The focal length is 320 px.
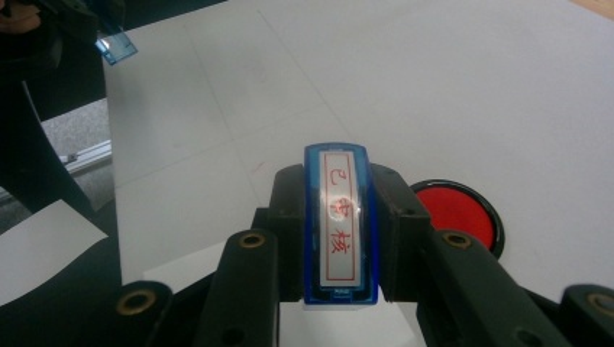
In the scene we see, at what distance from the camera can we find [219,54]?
1.169 ft

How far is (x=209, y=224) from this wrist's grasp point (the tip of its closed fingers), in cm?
15.1

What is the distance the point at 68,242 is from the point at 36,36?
18.8 cm

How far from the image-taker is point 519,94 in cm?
27.2

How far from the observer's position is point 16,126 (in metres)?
0.326

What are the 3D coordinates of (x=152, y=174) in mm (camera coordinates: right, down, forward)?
(-132, 1, 269)

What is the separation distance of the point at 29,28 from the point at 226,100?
0.590 ft

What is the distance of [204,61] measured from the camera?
351 millimetres

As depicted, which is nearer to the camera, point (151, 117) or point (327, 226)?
point (327, 226)

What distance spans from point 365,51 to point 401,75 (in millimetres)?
53

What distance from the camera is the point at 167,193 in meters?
0.256

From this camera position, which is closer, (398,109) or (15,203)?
(398,109)

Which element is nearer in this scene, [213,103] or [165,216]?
[165,216]

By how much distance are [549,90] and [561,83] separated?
0.050ft

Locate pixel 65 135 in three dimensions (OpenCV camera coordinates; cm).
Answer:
(-104.1, -16.4, 135.1)

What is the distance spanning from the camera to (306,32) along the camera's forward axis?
14.21 inches

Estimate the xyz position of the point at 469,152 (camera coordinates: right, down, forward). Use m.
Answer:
(0.127, -0.016, 0.244)

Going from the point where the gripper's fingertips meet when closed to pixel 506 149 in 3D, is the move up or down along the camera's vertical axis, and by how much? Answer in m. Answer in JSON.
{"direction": "up", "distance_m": 0.025}

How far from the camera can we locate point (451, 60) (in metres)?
0.307

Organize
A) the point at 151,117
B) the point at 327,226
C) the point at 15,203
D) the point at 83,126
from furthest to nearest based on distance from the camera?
the point at 83,126, the point at 15,203, the point at 151,117, the point at 327,226

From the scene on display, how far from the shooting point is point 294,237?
7.6cm

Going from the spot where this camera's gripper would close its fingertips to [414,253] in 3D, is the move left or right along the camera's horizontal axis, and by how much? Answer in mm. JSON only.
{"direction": "right", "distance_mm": 17}

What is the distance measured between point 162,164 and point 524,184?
11.28 inches

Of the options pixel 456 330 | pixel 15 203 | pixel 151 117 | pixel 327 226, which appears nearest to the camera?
pixel 456 330

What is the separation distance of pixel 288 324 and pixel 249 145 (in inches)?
5.88

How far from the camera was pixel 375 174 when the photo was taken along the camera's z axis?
0.095 meters

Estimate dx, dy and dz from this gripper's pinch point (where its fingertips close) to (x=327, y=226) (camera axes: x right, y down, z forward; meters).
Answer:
(-0.003, 0.008, -0.027)
